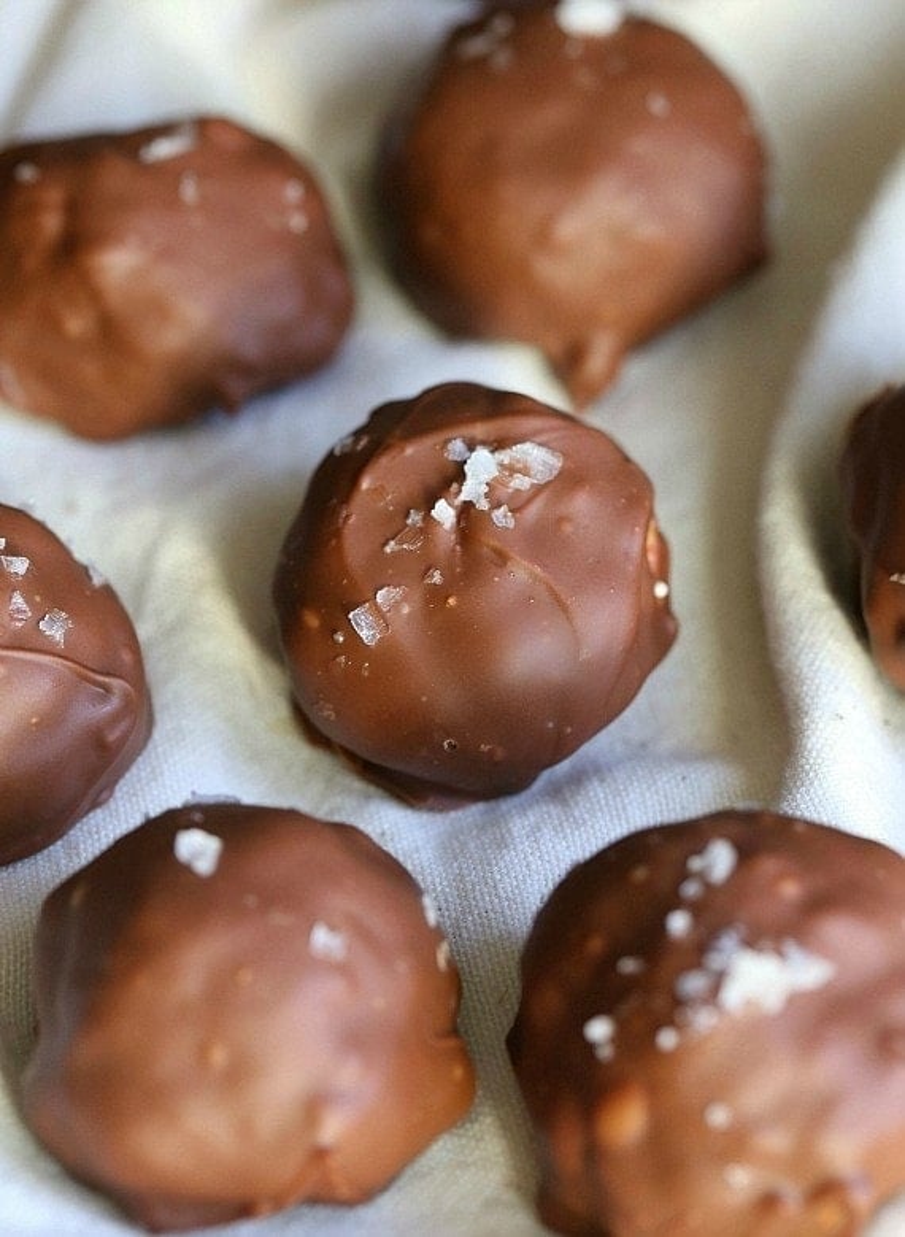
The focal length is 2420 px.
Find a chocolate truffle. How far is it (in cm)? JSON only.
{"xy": [242, 1017], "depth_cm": 18.6}
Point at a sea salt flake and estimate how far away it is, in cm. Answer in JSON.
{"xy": [772, 977], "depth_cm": 18.5}
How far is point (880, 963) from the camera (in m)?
0.188
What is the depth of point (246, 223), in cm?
24.8
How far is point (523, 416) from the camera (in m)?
0.222
